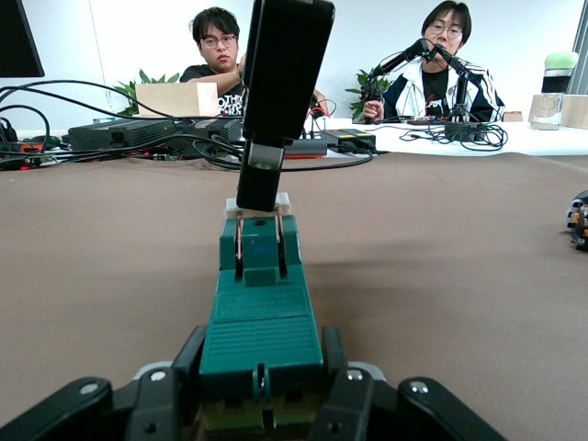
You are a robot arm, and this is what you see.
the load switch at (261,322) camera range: 143 millimetres
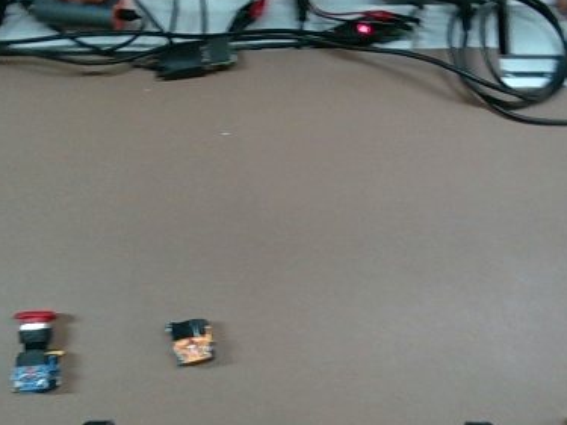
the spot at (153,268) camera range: 623 millimetres
